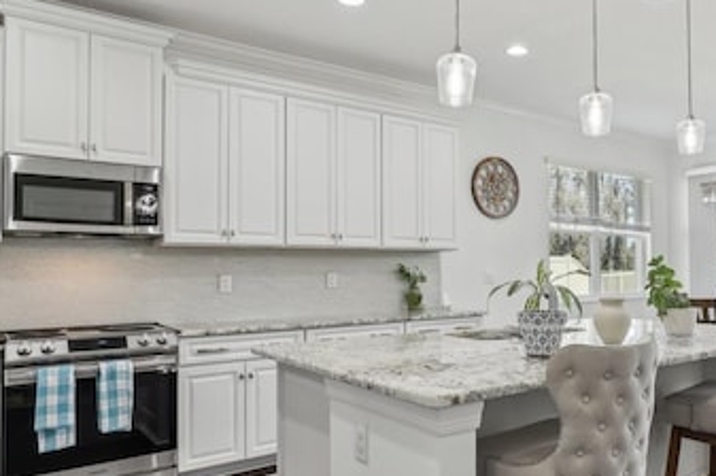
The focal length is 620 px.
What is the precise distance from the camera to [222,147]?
4125 millimetres

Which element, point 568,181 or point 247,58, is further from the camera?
point 568,181

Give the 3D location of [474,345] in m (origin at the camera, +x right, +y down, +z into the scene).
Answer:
(0.50, 0.46, 2.56)

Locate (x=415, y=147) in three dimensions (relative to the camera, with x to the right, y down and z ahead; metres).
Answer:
(0.47, -0.68, 4.82)

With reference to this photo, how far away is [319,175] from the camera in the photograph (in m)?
4.43

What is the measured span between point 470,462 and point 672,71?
4.10 meters

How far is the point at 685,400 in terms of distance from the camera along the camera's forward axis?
2393mm

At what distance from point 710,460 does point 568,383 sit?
1715 mm

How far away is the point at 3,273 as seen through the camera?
3.82 m

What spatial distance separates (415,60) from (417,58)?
5 cm

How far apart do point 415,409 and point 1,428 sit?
2.42m

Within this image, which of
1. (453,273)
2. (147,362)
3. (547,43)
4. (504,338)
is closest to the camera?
(504,338)

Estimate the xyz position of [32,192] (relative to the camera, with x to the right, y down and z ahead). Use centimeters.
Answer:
(-161, -21, 357)

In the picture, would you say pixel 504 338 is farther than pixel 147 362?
No

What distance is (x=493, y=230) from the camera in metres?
5.66

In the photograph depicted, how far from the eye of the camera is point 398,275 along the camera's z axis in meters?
5.10

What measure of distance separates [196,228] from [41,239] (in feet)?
2.66

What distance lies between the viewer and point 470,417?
1.61 meters

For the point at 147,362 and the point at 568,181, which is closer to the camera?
the point at 147,362

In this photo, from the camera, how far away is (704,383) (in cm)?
261

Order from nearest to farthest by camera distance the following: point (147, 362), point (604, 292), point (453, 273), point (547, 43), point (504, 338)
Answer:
point (504, 338) < point (147, 362) < point (547, 43) < point (453, 273) < point (604, 292)

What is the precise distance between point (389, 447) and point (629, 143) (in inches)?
236

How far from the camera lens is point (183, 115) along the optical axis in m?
4.04
